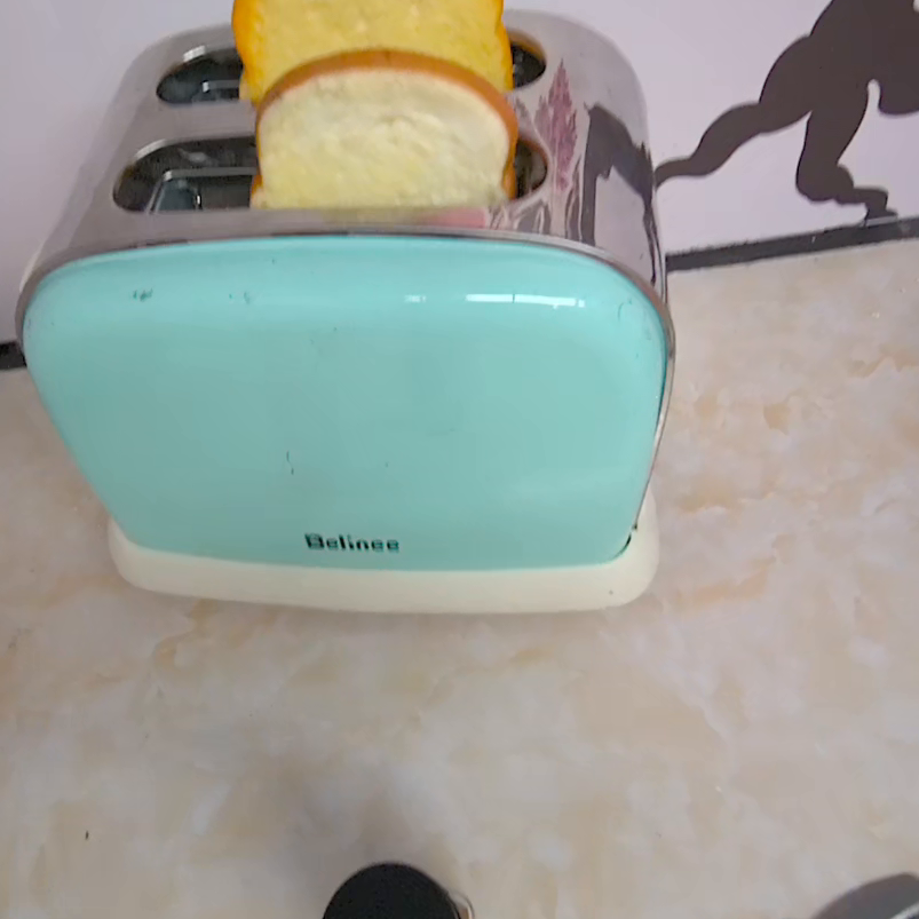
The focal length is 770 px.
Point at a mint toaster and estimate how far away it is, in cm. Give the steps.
Pixel: (356, 404)
Endpoints: (18, 311), (666, 311)
Size in pixels = 666 - 18 = 648 px
True size ≈ 21.9 cm
Distance from the camera = focal length * true size / size in pixels = 770 * 21.9 / 648 = 26.0 cm
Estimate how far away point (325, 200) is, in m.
0.261
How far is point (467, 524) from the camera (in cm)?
32.1
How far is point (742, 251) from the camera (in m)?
0.501
